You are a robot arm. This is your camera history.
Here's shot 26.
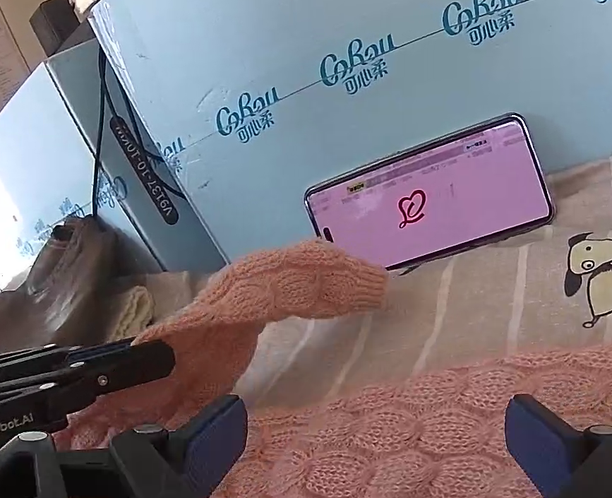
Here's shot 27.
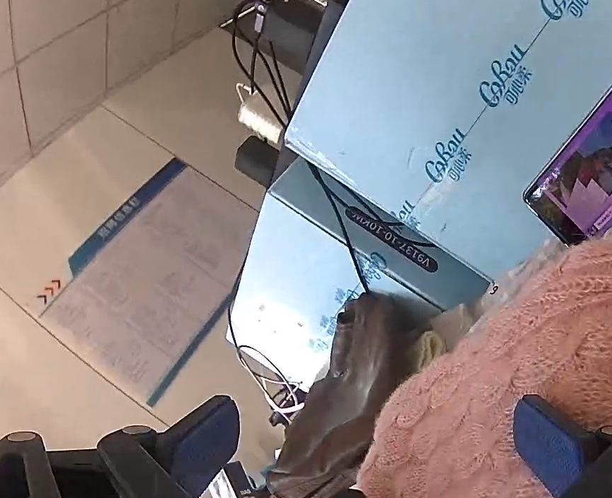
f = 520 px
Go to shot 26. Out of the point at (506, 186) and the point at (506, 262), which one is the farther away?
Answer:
the point at (506, 186)
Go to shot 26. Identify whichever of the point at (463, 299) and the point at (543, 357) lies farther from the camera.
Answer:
the point at (463, 299)
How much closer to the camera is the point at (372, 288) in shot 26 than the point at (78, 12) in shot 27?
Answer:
199.1 cm
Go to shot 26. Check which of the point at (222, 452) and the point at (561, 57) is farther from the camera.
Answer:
the point at (561, 57)
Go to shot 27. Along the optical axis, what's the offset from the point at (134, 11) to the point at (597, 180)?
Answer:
-232.9 cm
